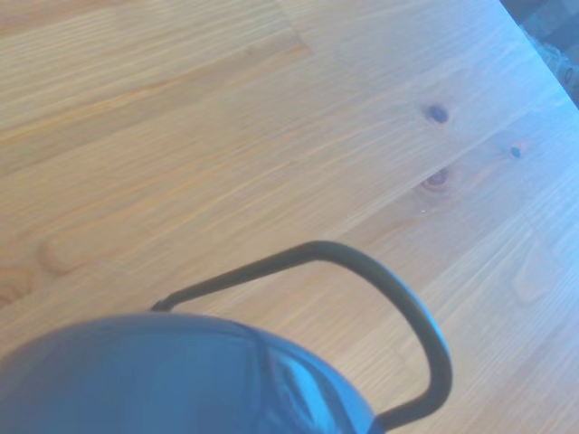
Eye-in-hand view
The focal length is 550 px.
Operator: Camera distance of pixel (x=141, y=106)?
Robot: About 0.255 m.
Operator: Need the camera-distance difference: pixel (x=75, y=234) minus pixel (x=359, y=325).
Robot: About -0.039 m.
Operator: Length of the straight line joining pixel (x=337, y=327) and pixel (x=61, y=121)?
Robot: About 0.151 m.
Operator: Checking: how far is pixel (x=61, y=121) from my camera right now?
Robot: About 0.237 m.
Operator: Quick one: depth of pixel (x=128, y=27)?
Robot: About 0.265 m.
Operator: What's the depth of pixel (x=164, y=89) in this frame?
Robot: About 0.263 m.
